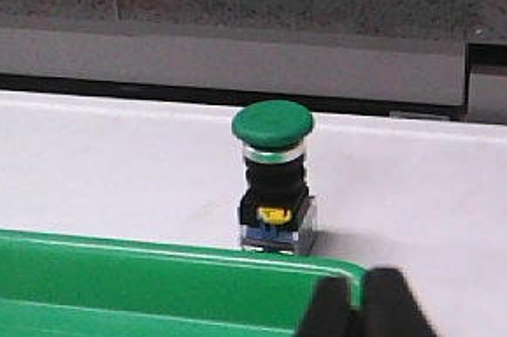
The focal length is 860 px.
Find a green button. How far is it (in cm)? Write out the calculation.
Position in the image: (272, 123)
Opposite edges: (232, 125), (313, 125)
Size in pixels = 313 - 232 = 81 px
Actual size: about 3.7 cm
Distance = focal length * actual size / size in pixels = 860 * 3.7 / 81 = 39.3 cm
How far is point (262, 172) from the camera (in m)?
0.399
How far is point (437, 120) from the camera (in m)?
0.565
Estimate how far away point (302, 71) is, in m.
0.570
